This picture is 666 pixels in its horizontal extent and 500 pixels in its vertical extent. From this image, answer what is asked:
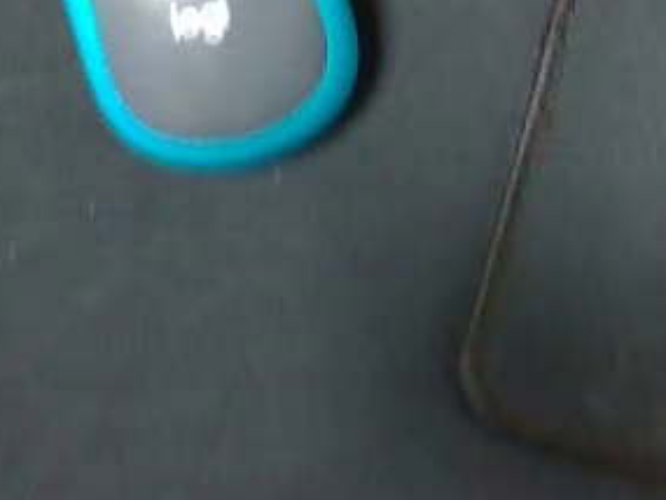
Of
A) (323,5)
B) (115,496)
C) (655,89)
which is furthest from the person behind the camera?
(115,496)

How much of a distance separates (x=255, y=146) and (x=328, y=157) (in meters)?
0.030

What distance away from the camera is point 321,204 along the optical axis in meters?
0.311

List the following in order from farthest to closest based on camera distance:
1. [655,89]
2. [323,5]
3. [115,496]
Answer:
[115,496], [655,89], [323,5]

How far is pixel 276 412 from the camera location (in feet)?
1.058

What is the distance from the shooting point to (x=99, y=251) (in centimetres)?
31.3

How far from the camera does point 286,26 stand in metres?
0.269

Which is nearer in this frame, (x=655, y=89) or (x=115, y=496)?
(x=655, y=89)

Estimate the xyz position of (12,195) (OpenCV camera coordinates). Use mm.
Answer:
(-71, -12, 310)

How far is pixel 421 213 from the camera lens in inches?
12.29

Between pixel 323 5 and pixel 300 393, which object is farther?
pixel 300 393

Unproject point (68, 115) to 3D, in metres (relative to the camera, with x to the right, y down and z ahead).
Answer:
(-0.058, -0.029, 0.306)

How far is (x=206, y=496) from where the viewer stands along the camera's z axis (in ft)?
1.073

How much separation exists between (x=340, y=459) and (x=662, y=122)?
103 millimetres

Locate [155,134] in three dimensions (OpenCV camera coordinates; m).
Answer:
(-0.035, -0.023, 0.280)

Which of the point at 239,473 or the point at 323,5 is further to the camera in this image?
the point at 239,473

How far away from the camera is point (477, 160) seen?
0.309m

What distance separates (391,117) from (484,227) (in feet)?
0.104

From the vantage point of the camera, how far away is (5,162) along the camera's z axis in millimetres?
308

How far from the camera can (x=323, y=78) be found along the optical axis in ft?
0.909

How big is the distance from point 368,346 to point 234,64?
0.263 ft

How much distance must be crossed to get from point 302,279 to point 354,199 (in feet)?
0.069

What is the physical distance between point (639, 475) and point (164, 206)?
4.75 inches
